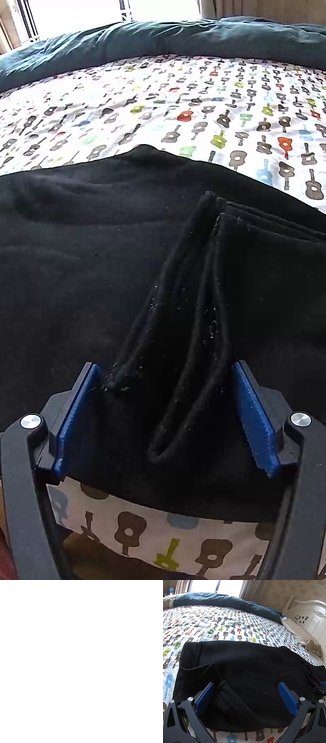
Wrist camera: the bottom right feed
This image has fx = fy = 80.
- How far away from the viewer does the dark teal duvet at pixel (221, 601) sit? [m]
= 0.501
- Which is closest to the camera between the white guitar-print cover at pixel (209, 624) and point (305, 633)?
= white guitar-print cover at pixel (209, 624)
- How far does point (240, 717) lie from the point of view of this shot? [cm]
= 7.8
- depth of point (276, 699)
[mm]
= 115
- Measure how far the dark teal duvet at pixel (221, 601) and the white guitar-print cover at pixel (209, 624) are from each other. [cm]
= 45.2
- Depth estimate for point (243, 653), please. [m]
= 0.161
